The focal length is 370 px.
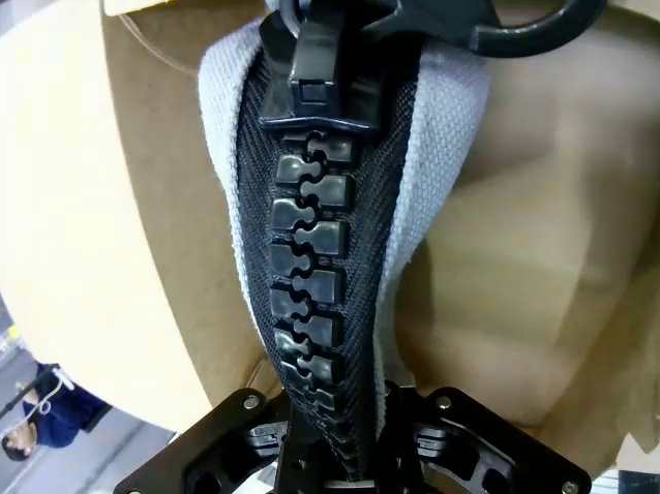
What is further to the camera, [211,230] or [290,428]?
[211,230]

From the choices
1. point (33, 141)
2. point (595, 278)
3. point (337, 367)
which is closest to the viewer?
point (337, 367)

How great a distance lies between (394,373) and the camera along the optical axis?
110mm

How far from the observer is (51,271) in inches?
6.48

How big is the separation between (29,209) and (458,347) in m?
0.242

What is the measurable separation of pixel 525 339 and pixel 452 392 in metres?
0.102

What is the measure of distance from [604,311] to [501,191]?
0.083 meters

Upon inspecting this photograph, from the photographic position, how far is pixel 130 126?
10.8cm

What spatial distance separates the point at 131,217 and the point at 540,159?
158 mm

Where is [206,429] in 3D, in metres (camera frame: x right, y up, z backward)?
(-0.035, -0.052, -0.095)

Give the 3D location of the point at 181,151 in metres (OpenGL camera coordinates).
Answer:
(-0.056, 0.036, -0.132)

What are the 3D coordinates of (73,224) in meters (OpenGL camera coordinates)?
(-0.110, 0.010, -0.136)

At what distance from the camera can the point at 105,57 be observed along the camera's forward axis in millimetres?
92

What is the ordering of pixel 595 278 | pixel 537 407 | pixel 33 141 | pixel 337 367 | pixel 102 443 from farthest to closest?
pixel 102 443 > pixel 537 407 > pixel 595 278 > pixel 33 141 > pixel 337 367

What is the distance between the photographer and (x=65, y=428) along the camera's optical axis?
72.25 inches

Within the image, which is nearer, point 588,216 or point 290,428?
point 290,428

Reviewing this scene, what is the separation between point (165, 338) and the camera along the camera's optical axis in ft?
0.519

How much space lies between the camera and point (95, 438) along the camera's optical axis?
2.544 m

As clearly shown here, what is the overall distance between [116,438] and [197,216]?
135.38 inches

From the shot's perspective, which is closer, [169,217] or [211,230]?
[169,217]

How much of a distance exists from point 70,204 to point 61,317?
0.103m

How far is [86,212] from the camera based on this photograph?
0.128 m

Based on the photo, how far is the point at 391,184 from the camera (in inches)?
2.52
